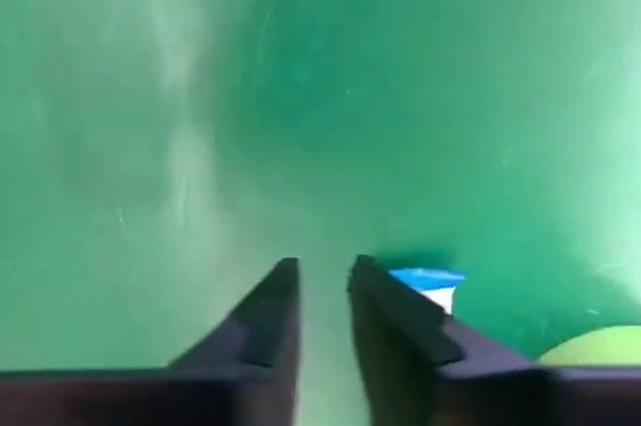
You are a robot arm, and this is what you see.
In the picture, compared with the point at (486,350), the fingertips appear higher.
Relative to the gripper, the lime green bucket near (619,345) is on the right.
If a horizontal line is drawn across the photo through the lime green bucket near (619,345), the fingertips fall above it.
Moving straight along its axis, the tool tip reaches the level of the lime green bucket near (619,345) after 5.1 centimeters.
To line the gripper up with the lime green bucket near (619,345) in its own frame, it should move 12.5 centimeters right and 6.2 centimeters down.
